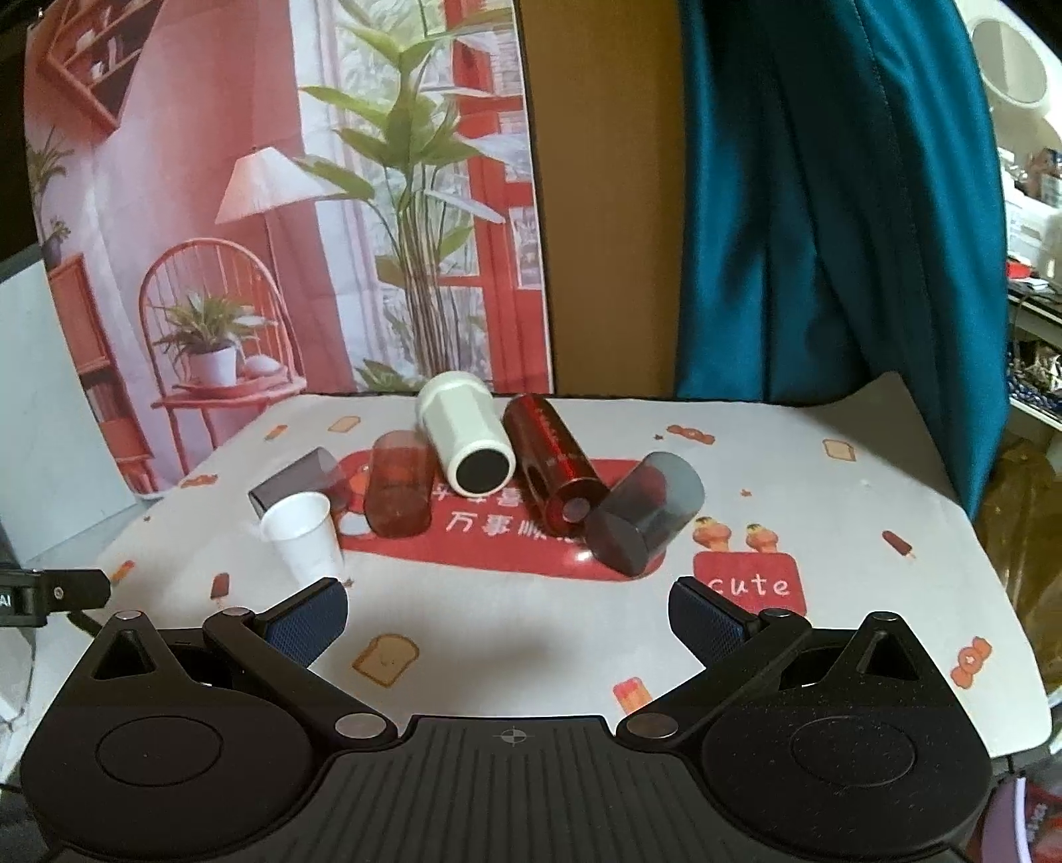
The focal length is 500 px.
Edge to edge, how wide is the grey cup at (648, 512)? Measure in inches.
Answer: The grey cup at (648, 512): about 2.6 inches.
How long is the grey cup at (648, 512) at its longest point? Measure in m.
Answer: Estimated 0.112 meters.
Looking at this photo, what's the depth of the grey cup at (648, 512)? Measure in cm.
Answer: Somewhere near 37.6 centimeters.
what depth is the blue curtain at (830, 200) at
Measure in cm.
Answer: Looks like 38.1 centimeters.
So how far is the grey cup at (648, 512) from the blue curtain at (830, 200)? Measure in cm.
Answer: Just about 38.0 centimeters.
